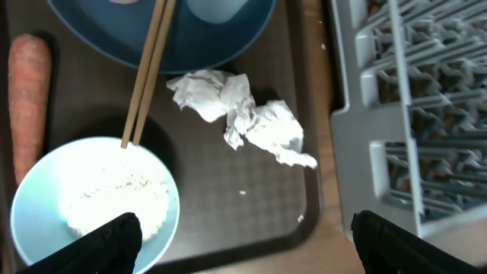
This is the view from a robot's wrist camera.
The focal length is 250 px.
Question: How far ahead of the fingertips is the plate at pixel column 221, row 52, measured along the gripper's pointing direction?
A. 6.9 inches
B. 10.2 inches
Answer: A.

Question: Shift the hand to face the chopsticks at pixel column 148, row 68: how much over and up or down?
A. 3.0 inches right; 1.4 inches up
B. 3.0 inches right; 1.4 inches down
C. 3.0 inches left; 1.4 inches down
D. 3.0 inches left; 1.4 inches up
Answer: D.

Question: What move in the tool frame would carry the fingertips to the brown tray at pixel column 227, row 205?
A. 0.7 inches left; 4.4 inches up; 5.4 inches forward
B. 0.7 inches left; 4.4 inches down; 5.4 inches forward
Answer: B.

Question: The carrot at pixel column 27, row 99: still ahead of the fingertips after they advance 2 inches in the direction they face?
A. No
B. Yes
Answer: B.

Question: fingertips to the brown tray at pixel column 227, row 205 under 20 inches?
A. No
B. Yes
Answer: B.

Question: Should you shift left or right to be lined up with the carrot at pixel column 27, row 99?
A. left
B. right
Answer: A.

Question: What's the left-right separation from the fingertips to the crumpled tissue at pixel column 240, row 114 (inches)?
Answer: 0.2 inches left

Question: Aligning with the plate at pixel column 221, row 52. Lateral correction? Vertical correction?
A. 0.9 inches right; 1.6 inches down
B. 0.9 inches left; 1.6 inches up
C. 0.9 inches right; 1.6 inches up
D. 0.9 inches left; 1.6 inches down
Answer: B.

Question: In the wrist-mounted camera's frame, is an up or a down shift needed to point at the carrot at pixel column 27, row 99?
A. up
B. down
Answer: A.

